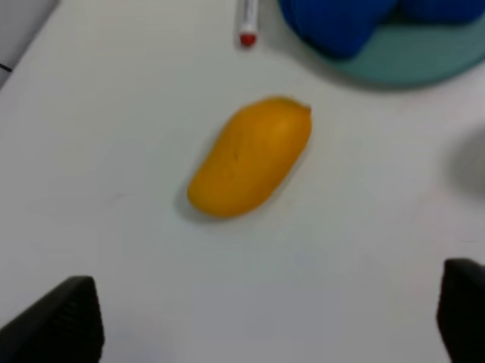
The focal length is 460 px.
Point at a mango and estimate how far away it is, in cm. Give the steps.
Pixel: (251, 155)
Endpoints: (213, 215), (289, 98)
Span in the image = sqrt((289 - 213)^2 + (215 - 98)^2) = 140 px
Real span ≈ 11.3 cm
Distance = focal length * real span / span in the image = 460 * 11.3 / 140 = 37.1 cm
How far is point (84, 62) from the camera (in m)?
0.45
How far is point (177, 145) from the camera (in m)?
0.43
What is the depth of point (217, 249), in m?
0.41
